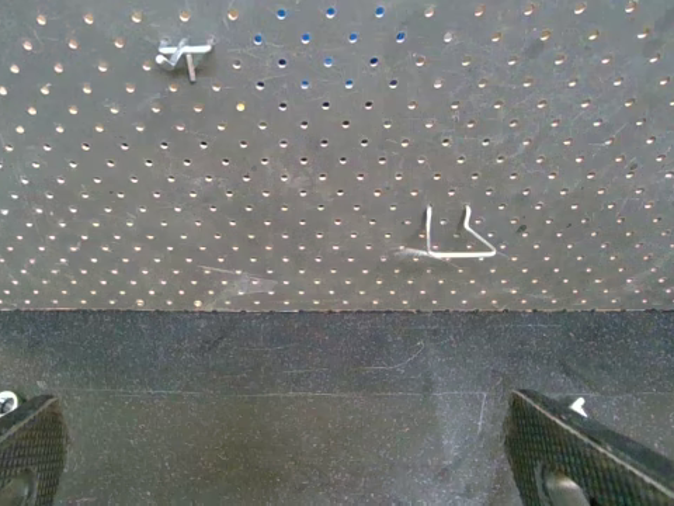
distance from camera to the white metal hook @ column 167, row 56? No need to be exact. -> 0.25 m.
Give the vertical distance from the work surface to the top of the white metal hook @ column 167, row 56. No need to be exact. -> 0.23 m.
